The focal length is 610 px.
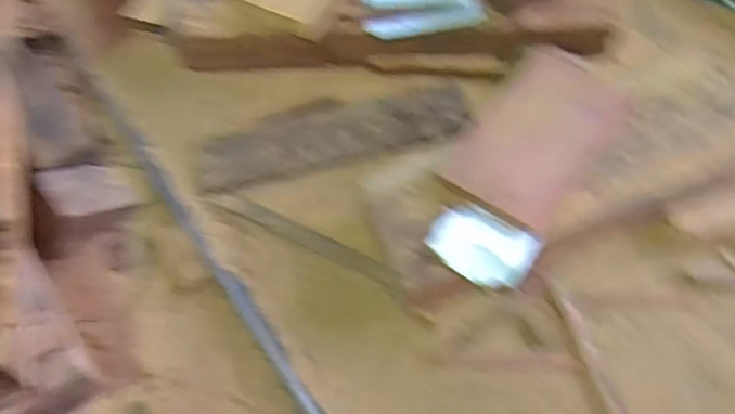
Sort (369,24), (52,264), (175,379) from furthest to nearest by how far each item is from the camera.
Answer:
1. (369,24)
2. (52,264)
3. (175,379)

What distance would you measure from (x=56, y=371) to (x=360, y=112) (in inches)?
37.72

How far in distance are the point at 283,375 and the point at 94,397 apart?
412 millimetres

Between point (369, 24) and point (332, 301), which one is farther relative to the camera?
point (369, 24)

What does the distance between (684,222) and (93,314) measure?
55.36 inches

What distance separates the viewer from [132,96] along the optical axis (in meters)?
1.70

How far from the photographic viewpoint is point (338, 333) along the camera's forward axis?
1.41 m

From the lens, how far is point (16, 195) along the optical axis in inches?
53.14

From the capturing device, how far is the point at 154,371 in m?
1.33

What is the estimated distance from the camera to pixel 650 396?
128.0 centimetres

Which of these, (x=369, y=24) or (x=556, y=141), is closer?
(x=556, y=141)

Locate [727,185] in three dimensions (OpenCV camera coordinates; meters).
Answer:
(0.825, -0.048, 1.398)

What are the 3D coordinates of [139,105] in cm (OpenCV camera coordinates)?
(-63.2, -28.1, 169.2)

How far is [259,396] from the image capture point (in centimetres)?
134.2

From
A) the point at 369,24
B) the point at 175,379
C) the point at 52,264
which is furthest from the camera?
the point at 369,24

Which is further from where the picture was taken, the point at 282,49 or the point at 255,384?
the point at 282,49

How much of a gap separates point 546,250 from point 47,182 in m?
1.23

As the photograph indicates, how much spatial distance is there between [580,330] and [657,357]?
162mm

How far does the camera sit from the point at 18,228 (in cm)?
134.7

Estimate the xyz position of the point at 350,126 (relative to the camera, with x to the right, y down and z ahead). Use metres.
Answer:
(-0.046, -0.222, 1.679)

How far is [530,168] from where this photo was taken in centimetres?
137.1

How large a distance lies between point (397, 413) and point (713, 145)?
0.93 metres

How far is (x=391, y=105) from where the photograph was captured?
1.67 meters
